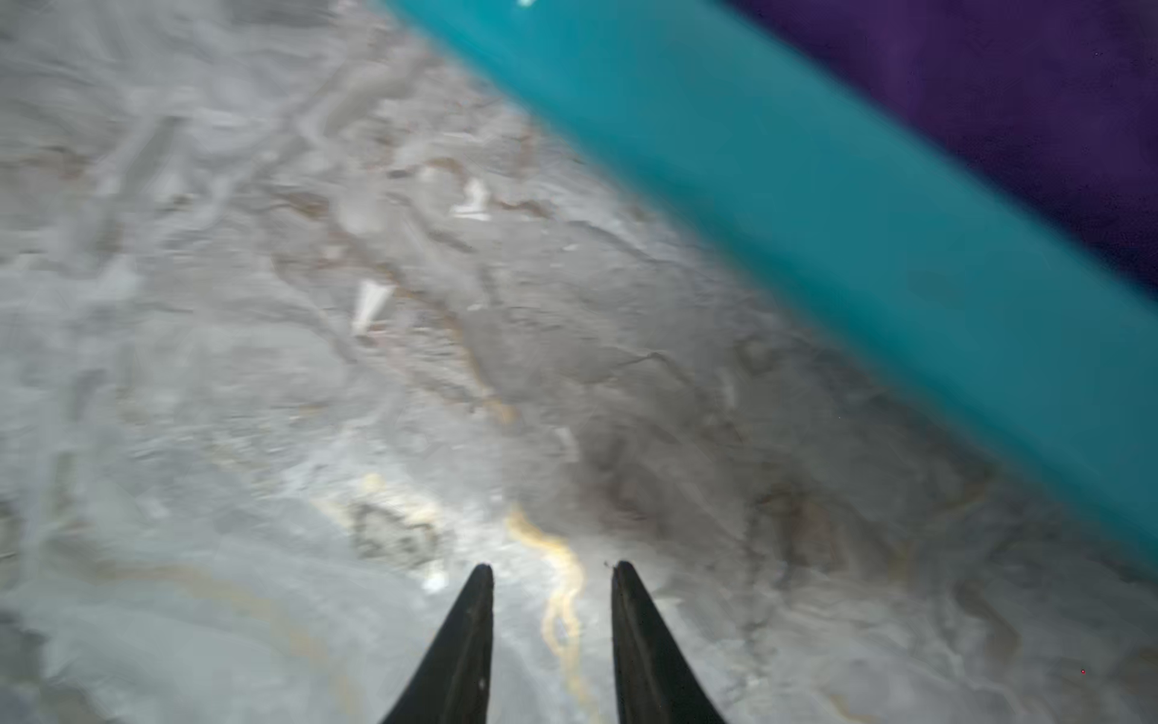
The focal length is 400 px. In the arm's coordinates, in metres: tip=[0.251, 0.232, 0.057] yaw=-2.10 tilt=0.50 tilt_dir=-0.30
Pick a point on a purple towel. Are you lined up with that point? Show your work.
Purple towel: at (1027, 81)
Where the gripper would land: (565, 517)
Gap right in the image ≈ 0.141 m
Gap up in the image ≈ 0.126 m
Image right, in the arm's axes = (cos(yaw), sin(yaw)) = (cos(-2.10), sin(-2.10)) = (-0.505, -0.863)
Image up, in the arm's axes = (-sin(yaw), cos(yaw)) = (0.863, -0.505)
Move = gap right × image right + gap up × image up = 0.141 × (-0.505, -0.863) + 0.126 × (0.863, -0.505) = (0.038, -0.185) m
Target = tip + move = (0.251, 0.232) + (0.038, -0.185) = (0.289, 0.047) m
Distance to move = √(0.038² + (-0.185)²) = 0.189 m
Lined up (within 0.02 m)? 0.189 ≥ 0.02, so no
